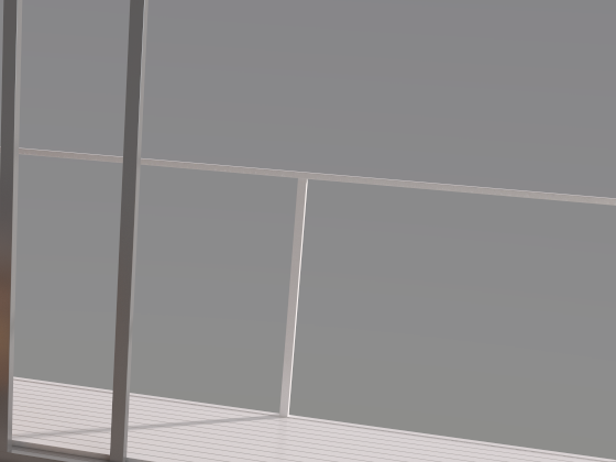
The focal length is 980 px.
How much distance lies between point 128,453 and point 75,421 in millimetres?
393

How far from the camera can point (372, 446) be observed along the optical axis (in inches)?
147

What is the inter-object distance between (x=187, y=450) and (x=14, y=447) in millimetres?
624

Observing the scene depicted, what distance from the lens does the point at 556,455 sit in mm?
3807

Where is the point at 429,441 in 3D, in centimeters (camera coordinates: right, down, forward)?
(48, 83, 384)

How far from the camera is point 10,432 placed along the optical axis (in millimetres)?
3387

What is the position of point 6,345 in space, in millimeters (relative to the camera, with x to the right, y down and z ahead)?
(-1052, 399, 3327)

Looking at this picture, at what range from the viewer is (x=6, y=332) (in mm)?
3322

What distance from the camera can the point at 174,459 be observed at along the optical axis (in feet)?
11.2

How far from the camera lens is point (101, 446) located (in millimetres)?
3472

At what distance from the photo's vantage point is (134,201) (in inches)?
127

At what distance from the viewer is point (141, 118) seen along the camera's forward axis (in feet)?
10.6

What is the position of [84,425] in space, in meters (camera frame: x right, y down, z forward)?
(-0.86, 0.75, 3.68)

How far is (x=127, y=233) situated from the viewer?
325 centimetres
